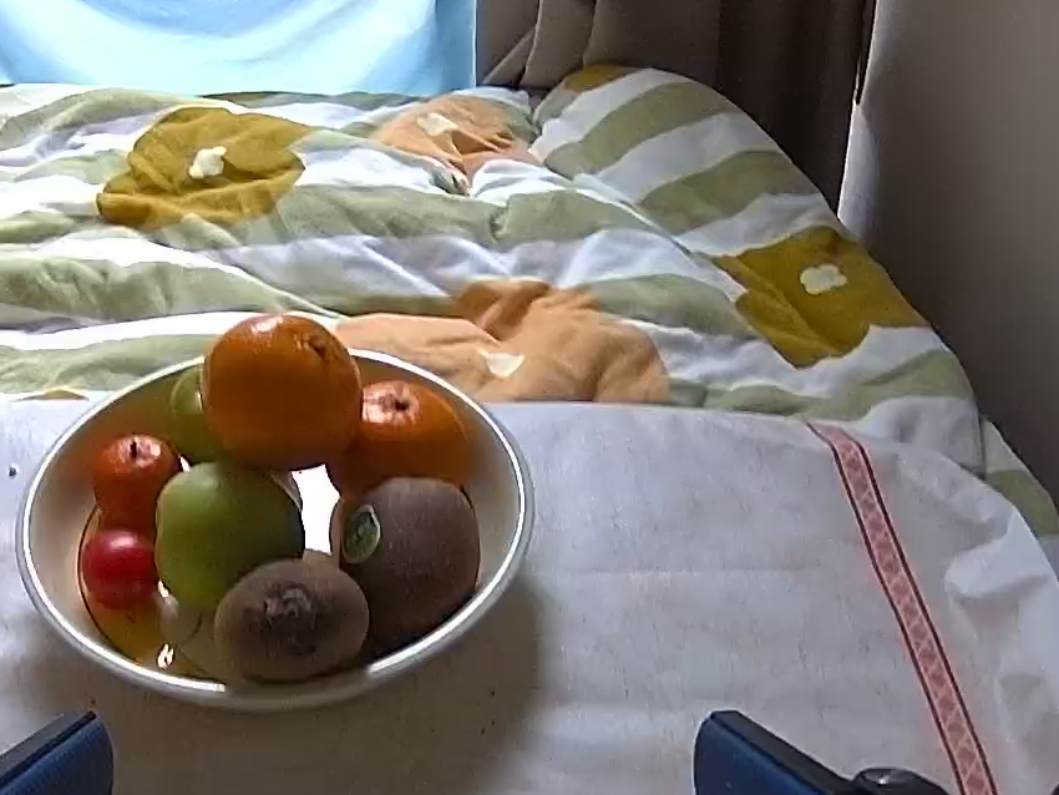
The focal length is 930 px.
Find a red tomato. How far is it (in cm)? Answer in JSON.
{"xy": [116, 563], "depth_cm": 32.9}
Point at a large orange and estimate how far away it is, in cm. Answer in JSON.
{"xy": [282, 384], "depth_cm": 31.8}
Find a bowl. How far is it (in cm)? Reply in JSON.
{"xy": [54, 514], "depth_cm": 35.7}
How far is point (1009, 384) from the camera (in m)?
0.924
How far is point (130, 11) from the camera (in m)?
1.394
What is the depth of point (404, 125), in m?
1.134
